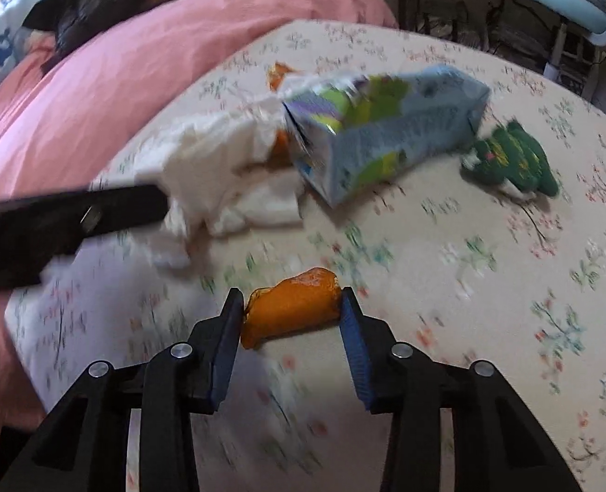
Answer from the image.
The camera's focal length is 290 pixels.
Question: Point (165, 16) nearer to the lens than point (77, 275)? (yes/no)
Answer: no

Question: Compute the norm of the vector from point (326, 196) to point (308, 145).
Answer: 26 mm

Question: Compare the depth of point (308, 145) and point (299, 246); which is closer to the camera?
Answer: point (308, 145)

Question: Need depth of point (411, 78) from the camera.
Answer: 113 mm

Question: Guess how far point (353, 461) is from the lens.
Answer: 94 mm

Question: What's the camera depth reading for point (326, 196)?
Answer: 135 mm

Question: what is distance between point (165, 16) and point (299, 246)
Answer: 434 mm

